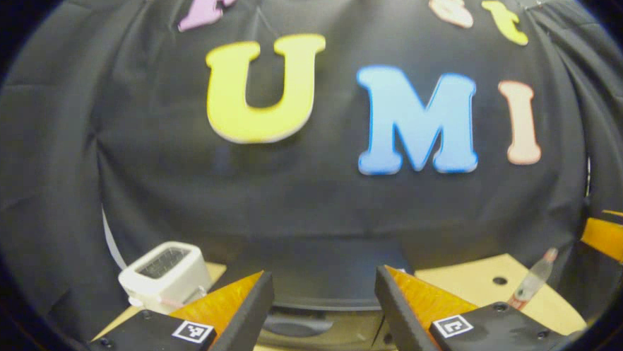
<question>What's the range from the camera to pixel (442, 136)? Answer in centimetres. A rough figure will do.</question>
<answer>56 centimetres</answer>
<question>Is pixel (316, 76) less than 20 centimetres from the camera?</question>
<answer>No</answer>
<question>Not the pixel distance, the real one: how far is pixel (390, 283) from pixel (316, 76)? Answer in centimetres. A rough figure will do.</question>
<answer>57 centimetres</answer>
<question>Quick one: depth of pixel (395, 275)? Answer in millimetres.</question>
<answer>129 millimetres</answer>
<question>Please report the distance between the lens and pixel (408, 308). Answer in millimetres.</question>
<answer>86 millimetres</answer>
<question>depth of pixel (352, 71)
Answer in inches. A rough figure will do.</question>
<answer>21 inches</answer>
